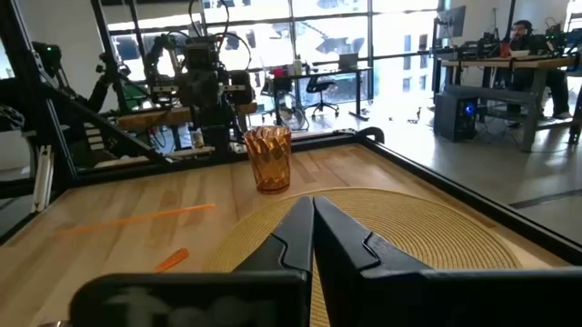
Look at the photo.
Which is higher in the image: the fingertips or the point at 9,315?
the fingertips
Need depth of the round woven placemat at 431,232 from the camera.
about 0.401 m
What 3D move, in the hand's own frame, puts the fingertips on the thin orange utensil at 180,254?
left by 0.162 m; down by 0.205 m; forward by 0.238 m
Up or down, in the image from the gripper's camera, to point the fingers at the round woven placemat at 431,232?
down
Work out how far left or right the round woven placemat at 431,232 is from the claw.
right by 0.181 m
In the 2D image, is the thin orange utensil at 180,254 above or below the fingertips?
below
